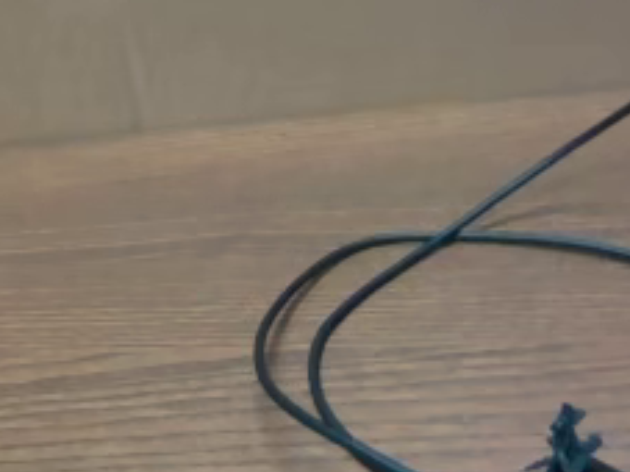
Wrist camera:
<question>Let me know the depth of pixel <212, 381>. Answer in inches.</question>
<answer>15.7 inches.</answer>
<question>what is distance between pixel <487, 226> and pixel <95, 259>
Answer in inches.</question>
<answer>8.2 inches.</answer>
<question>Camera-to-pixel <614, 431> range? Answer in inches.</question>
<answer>14.3 inches.</answer>
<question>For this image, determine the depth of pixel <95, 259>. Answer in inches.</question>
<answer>19.5 inches.</answer>
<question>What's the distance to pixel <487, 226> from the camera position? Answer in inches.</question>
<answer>19.4 inches.</answer>
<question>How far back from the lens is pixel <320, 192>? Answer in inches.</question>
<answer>21.2 inches.</answer>
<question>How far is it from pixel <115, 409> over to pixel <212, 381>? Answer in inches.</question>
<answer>1.7 inches.</answer>
